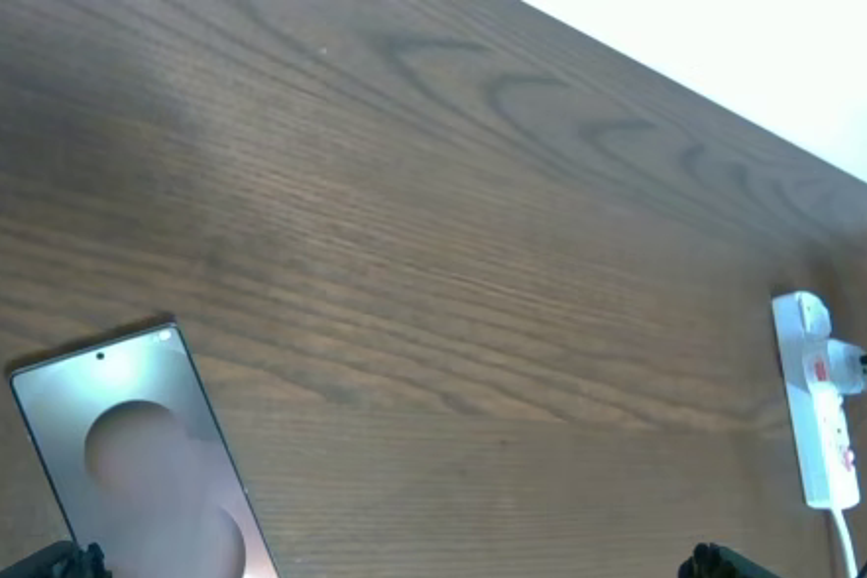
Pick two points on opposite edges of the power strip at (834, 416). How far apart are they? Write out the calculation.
Physical size ≈ 20.1 cm
Opposite edges: (814, 294), (850, 506)
Size in the image = √((850 − 814)² + (506 − 294)²) = 215 px
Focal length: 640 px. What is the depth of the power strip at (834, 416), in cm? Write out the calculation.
Depth = focal length × physical size / size in the image = 640 × 20.1 / 215 = 59.8 cm
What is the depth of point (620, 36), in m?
0.578
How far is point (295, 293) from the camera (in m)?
0.359
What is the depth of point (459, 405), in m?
0.402
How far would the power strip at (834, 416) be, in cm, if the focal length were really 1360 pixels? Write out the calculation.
Depth = focal length × physical size / size in the image = 1360 × 20.1 / 215 = 127.1 cm
